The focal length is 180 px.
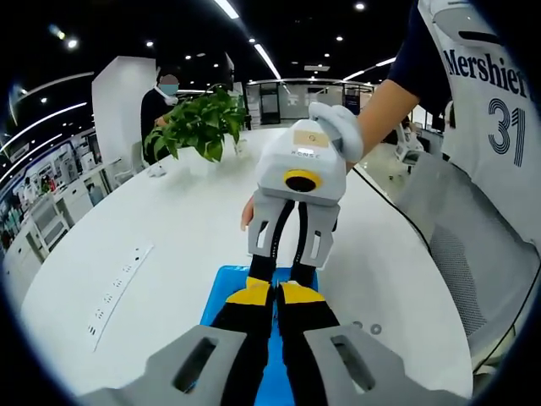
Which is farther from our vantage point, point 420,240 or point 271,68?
point 271,68

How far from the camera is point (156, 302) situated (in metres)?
0.205

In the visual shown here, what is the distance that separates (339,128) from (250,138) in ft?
4.181

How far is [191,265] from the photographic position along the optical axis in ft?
0.912

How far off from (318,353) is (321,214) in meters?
0.136

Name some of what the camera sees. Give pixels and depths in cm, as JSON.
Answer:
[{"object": "potted plant", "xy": [204, 127], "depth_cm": 51.7}]

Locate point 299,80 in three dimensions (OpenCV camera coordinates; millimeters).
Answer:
(929, -4500, 5334)

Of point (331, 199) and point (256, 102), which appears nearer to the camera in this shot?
point (331, 199)

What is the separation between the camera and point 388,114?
20.7 centimetres

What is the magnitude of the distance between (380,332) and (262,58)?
5520mm

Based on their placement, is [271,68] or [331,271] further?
[271,68]

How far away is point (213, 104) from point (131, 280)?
609mm

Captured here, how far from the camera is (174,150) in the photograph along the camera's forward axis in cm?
55.2

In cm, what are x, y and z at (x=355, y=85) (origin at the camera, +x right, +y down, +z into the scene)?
(293.9, -428.6, 492.3)

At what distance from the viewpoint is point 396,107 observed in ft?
0.656

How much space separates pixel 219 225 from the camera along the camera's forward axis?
0.377 meters

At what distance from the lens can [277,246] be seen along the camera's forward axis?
0.168 meters

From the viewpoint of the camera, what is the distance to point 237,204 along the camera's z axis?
1.481 ft
